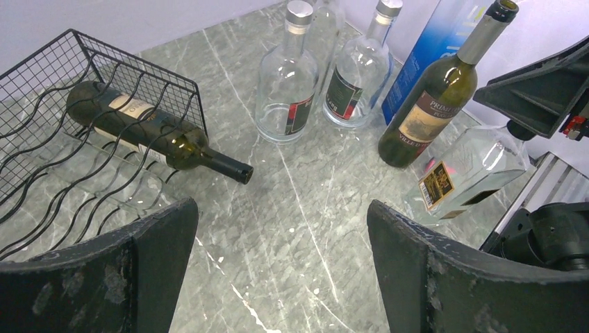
- the silver cap at pixel (299,15) forward distance from tips along the gripper's axis (mm): 290
- sideways alignment to the bottle at pixel (444,88) (mm): right by 205
- the wine rack at pixel (54,215) fingertip range (mm): 428
- end effector approach offset of the bottle at pixel (444,88) (mm): 254
- the silver cap at pixel (299,15) side-to-side offset from the fingertips (mm): right by 10
